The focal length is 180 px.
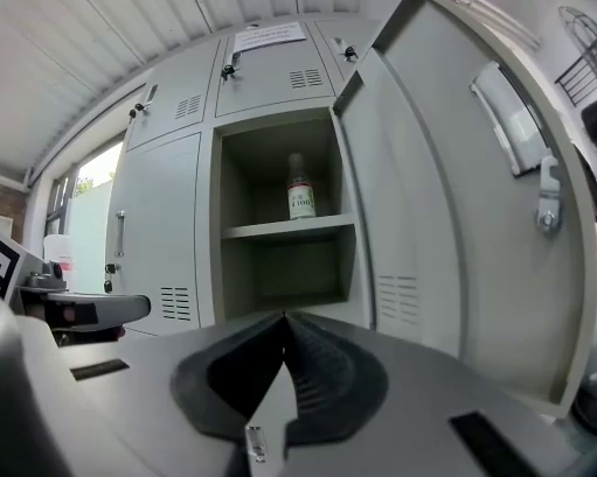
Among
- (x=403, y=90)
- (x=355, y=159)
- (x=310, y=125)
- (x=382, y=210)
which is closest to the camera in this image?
(x=403, y=90)

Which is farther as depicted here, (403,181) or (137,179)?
(137,179)

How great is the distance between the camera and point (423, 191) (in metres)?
0.161

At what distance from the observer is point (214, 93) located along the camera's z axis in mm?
315

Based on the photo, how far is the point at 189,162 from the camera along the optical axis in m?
0.297

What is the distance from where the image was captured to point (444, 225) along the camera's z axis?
5.67 inches

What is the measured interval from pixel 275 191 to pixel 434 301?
64.0 centimetres

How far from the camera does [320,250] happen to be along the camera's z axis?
664 mm

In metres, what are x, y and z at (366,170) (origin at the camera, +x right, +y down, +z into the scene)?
(0.107, -0.104, 0.255)

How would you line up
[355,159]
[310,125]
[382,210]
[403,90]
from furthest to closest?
[310,125]
[355,159]
[382,210]
[403,90]

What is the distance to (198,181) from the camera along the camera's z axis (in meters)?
0.291

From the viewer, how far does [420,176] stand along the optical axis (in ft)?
0.533

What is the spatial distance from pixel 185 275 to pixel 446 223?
1.224 feet

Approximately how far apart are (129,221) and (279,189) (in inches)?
20.80

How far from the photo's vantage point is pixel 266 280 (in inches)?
26.00

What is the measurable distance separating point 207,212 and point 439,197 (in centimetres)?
32.8

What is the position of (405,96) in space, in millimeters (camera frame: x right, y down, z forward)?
(130, -162, 153)

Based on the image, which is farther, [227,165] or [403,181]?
[227,165]

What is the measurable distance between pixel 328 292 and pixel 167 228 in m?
0.556

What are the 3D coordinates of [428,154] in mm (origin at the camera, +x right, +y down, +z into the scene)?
(135, -83, 149)

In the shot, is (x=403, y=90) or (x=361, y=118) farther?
(x=361, y=118)

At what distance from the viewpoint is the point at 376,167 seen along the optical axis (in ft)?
0.759

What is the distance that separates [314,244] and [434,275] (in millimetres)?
516
